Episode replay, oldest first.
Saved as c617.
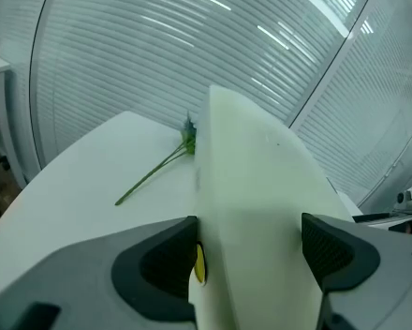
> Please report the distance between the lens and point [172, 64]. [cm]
34.9
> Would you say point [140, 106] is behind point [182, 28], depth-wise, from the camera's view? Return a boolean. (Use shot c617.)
True
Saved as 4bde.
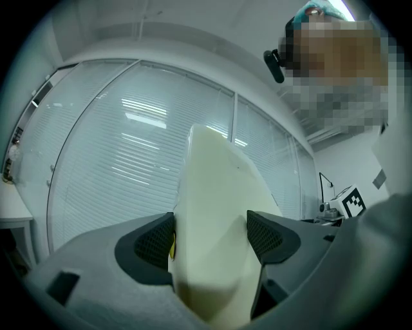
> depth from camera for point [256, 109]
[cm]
96.2
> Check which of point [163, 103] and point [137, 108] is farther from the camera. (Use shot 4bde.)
point [163, 103]
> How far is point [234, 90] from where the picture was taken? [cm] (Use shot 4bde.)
87.7
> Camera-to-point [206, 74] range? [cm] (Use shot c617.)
36.2
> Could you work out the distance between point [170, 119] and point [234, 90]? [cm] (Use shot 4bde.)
80.4
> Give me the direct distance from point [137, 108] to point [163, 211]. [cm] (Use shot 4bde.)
62.9
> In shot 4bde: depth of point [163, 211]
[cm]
41.7
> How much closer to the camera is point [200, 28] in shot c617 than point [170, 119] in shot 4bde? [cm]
26.8
